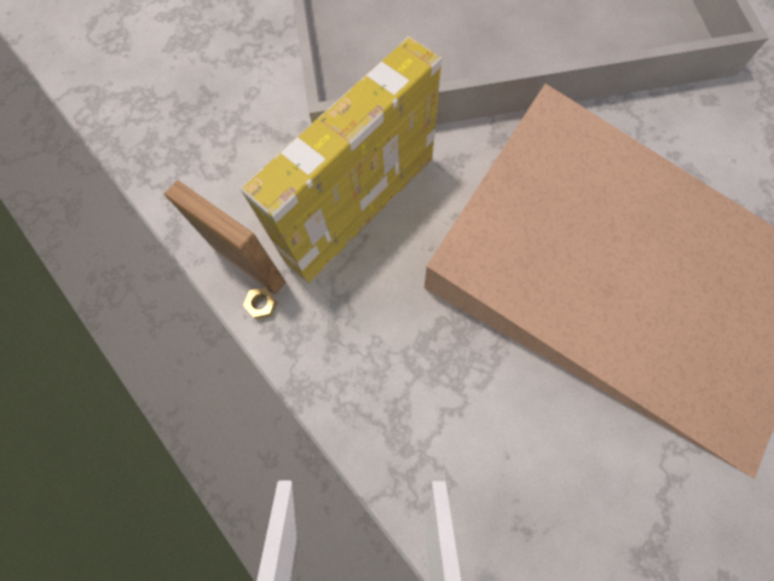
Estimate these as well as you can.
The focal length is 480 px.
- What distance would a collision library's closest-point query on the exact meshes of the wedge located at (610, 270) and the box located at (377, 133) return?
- 0.042 m
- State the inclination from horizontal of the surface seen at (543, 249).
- 10 degrees
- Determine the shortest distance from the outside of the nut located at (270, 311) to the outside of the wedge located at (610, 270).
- 0.088 m
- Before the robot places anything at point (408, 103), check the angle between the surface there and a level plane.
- 90 degrees
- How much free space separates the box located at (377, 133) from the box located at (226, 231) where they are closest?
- 0.008 m
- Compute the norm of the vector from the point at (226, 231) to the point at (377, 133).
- 0.088 m
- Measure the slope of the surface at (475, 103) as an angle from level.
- 90 degrees
